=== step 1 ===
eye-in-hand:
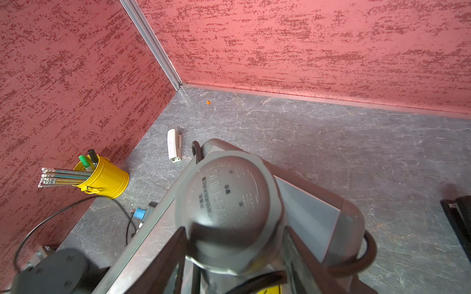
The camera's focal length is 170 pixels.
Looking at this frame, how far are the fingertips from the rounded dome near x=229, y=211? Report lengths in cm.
Distance from the claw tips to the rounded dome near x=229, y=211 is estimated at 2.0 cm.
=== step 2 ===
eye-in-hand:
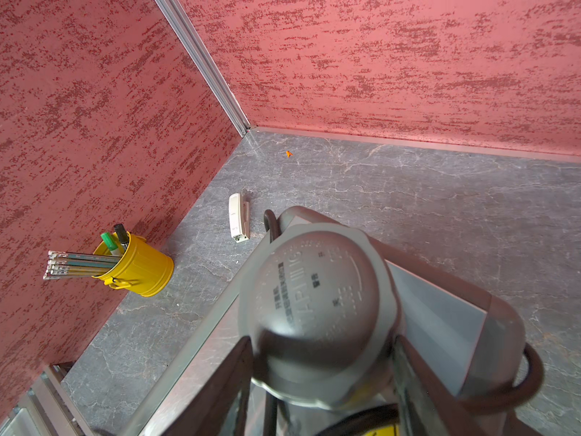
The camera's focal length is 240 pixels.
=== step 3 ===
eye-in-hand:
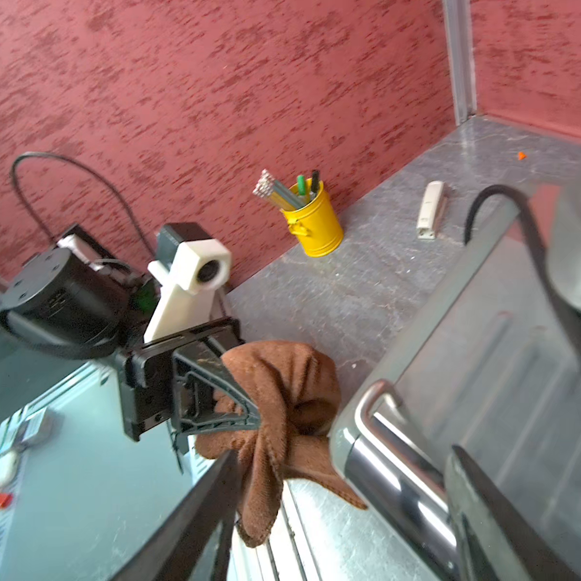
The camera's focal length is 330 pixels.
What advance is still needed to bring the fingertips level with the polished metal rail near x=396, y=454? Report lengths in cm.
Looking down the gripper's axis, the fingertips are behind the polished metal rail near x=396, y=454 by 2.3 cm.
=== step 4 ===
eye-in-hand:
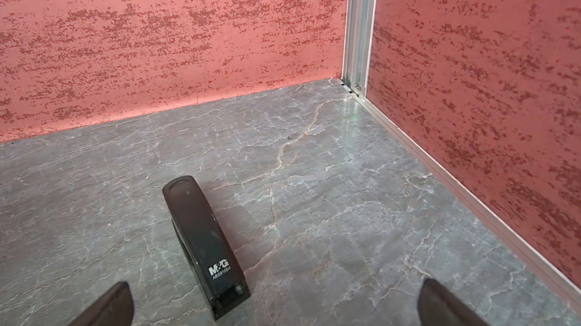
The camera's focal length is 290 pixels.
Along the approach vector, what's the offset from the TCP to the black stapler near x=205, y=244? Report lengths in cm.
The approach depth from the fingertips to the black stapler near x=205, y=244 is about 9.0 cm.
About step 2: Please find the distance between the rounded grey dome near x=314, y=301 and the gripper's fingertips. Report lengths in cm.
From the end effector fingertips to the rounded grey dome near x=314, y=301 it is 2.2 cm.
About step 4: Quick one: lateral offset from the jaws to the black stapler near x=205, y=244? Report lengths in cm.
The TCP must translate sideways to align with the black stapler near x=205, y=244, by 4.8 cm left.
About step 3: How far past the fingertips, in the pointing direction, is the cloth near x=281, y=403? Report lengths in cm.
Looking down the gripper's axis, the fingertips are behind the cloth near x=281, y=403 by 9.4 cm.
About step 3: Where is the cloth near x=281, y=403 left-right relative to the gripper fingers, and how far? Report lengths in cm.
The side offset from the fingertips to the cloth near x=281, y=403 works out to 3.7 cm left.
